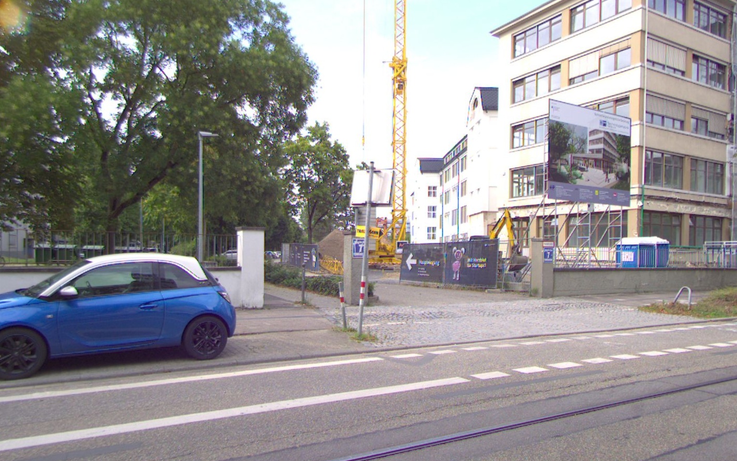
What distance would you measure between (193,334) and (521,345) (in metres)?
5.22

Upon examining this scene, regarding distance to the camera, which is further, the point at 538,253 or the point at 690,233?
the point at 690,233

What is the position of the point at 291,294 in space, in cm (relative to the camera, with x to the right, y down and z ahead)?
(-223, 180, 1475)

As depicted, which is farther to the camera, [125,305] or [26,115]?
[26,115]

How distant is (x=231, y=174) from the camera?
17932 mm

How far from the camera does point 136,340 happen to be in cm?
675

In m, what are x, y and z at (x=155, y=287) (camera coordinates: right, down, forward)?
(-2.95, 0.76, 6.99)

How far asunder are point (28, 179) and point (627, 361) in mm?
18557

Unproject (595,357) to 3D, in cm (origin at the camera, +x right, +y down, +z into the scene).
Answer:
(330, 178, 752)

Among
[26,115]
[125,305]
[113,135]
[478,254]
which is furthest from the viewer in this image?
[478,254]

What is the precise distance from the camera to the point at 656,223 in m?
38.1

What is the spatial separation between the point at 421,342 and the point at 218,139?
439 inches

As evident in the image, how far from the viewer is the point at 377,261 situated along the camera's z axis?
45.8 metres

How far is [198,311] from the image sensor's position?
23.7 ft

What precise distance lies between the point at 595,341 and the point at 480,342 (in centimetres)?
208

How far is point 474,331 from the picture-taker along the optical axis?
10206 mm

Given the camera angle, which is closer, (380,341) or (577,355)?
(577,355)

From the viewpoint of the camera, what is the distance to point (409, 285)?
831 inches

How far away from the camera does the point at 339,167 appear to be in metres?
40.9

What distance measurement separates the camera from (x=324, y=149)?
141 ft

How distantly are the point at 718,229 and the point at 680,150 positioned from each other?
26.8 feet

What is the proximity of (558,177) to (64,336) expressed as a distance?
17.2 metres

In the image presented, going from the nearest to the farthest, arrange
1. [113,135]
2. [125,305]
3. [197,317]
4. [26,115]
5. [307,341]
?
[125,305], [197,317], [307,341], [26,115], [113,135]
